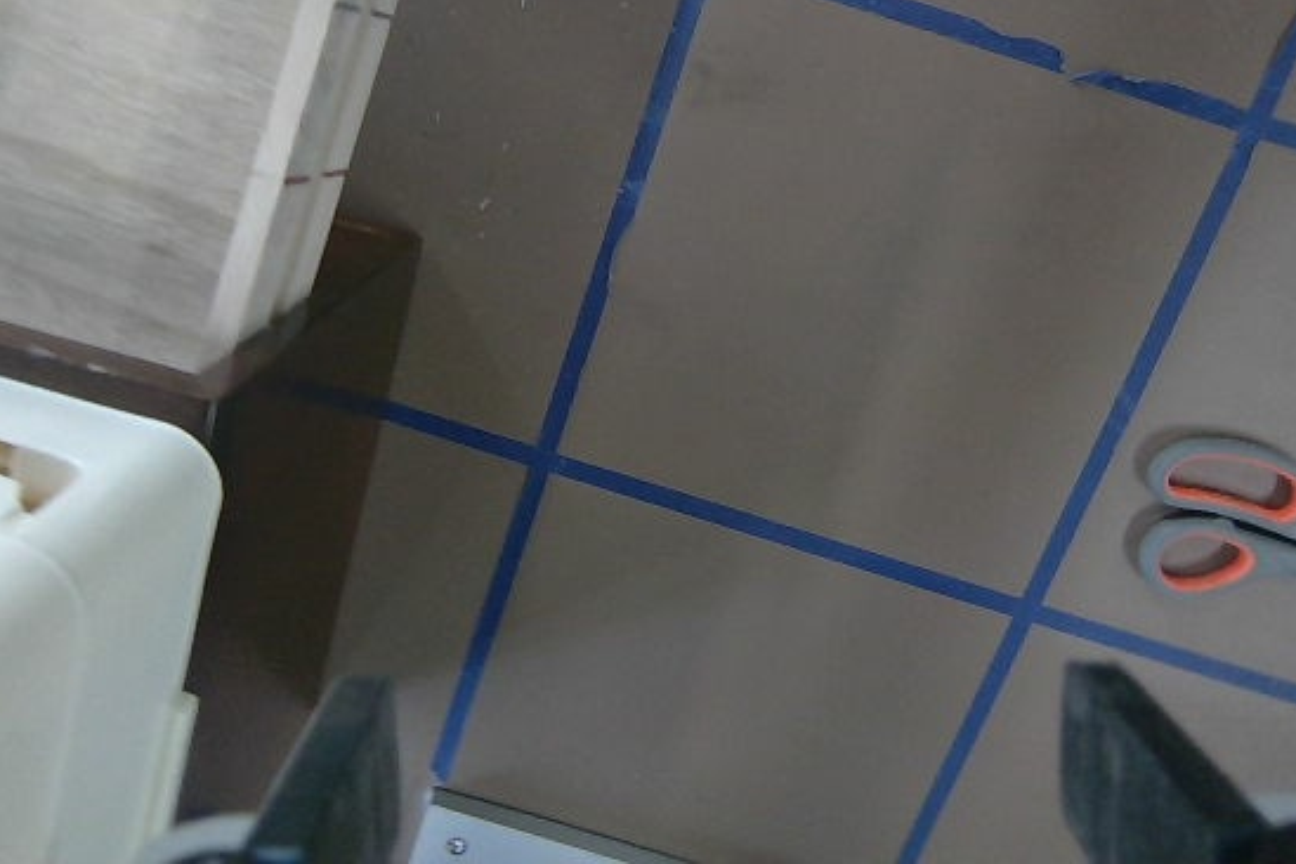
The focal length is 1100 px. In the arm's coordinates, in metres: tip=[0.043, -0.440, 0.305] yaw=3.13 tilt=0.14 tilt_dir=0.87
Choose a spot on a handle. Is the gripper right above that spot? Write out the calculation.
Handle: at (1219, 475)
Going straight down, the gripper lands at: (736, 276)
Error right in the picture ≈ 0.215 m
Error up in the picture ≈ -0.096 m
Picture right, in the arm's axes = (cos(yaw), sin(yaw)) = (cos(3.13), sin(3.13)) = (-1.000, 0.012)
Picture up, in the arm's axes = (-sin(yaw), cos(yaw)) = (-0.012, -1.000)
Move = error right · picture right + error up · picture up = 0.215 · (-1.000, 0.012) + (-0.096) · (-0.012, -1.000) = (-0.214, 0.099) m
New position = tip + move = (0.043, -0.440) + (-0.214, 0.099) = (-0.171, -0.341) m
Length of the move = √((-0.214)² + 0.099²) = 0.236 m
Lined up (within 0.02 m)? 0.236 ≥ 0.02, so no
